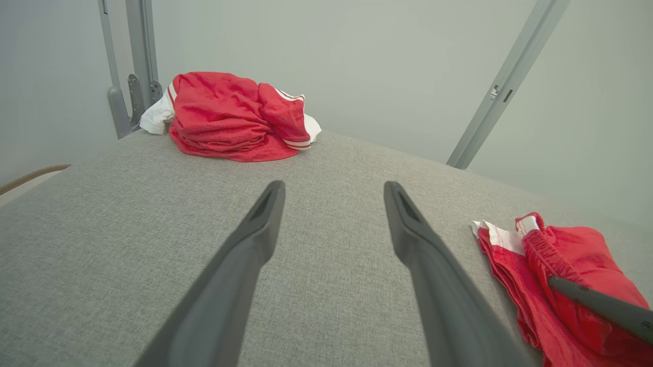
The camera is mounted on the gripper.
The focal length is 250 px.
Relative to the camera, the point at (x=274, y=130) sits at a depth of 34.6 centimetres.
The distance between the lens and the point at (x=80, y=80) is 55.1 centimetres.
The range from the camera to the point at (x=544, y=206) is 41.8 centimetres.
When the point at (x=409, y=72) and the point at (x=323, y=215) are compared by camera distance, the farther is the point at (x=409, y=72).
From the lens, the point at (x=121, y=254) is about 19.3 centimetres away.
